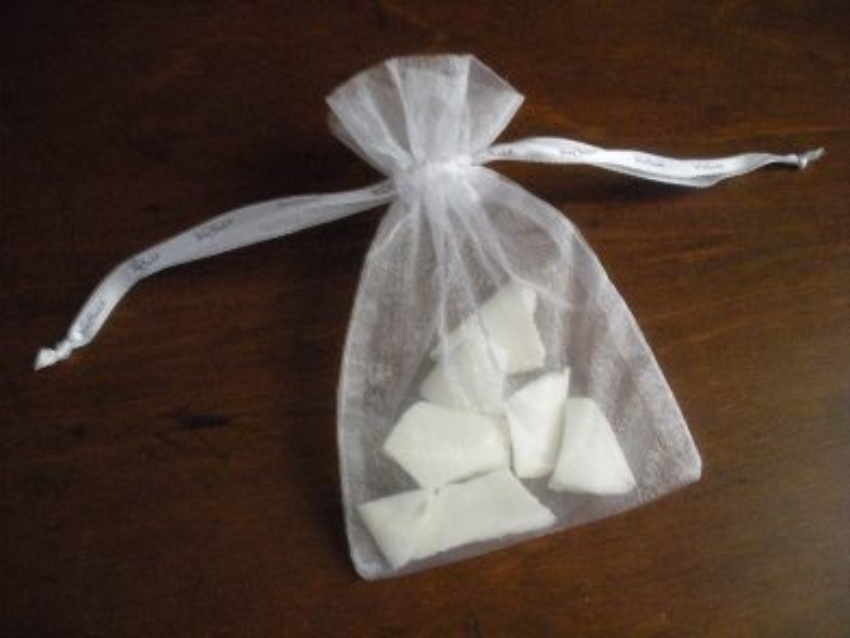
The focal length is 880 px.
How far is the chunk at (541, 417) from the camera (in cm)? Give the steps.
Edge pixels: (543, 374), (525, 479)
Physical size ≈ 3.1 cm
Apparent size = √((543 − 525)² + (479 − 374)²) = 107 px
Depth = focal length × physical size ÷ apparent size = 880 × 3.1 ÷ 107 = 25.5 cm
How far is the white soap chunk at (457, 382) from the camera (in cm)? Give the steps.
Edge pixels: (420, 387), (504, 387)
Physical size ≈ 2.5 cm
Apparent size = 504 − 420 = 84 px
Depth = focal length × physical size ÷ apparent size = 880 × 2.5 ÷ 84 = 26.2 cm
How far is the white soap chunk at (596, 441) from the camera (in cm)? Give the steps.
Edge pixels: (588, 397), (588, 494)
Physical size ≈ 2.8 cm
Apparent size = 494 − 397 = 97 px
Depth = focal length × physical size ÷ apparent size = 880 × 2.8 ÷ 97 = 25.4 cm
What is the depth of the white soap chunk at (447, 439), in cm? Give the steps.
Edge pixels: (386, 437), (509, 464)
Physical size ≈ 3.7 cm
Apparent size = √((509 − 386)² + (464 − 437)²) = 126 px
Depth = focal length × physical size ÷ apparent size = 880 × 3.7 ÷ 126 = 25.8 cm
